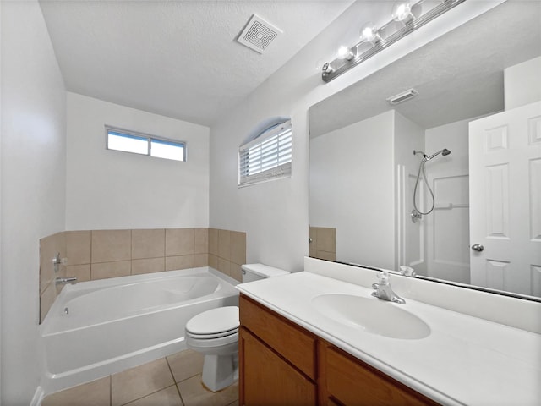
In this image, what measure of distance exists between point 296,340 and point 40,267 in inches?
66.0

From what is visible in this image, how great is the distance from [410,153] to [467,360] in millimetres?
813

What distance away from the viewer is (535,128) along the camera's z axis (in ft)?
2.38

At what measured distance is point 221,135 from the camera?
2.86 meters

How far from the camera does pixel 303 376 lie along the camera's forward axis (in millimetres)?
816

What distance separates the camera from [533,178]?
0.72 metres

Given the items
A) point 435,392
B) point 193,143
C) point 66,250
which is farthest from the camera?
point 193,143

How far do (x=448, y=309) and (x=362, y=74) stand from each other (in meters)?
1.24

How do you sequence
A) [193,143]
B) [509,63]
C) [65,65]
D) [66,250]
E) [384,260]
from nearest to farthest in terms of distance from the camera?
[509,63] < [384,260] < [65,65] < [66,250] < [193,143]

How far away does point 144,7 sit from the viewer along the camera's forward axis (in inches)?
52.6

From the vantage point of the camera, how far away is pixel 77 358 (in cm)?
160

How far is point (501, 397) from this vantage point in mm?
459

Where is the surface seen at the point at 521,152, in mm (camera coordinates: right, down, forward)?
(864, -173, 752)

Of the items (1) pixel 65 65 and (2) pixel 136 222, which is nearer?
(1) pixel 65 65

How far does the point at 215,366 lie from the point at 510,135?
2001 millimetres

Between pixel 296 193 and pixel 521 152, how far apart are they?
3.79 feet

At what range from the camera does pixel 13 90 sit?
3.47 ft

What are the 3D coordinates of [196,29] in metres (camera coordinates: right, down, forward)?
(-0.50, -1.18, 1.48)

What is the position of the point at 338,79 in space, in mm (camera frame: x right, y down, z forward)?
(431, -779, 1386)

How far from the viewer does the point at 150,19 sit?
1408mm

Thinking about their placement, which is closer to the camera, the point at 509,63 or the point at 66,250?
the point at 509,63

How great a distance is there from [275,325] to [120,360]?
5.26ft

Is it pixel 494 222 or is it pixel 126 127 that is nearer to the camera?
pixel 494 222
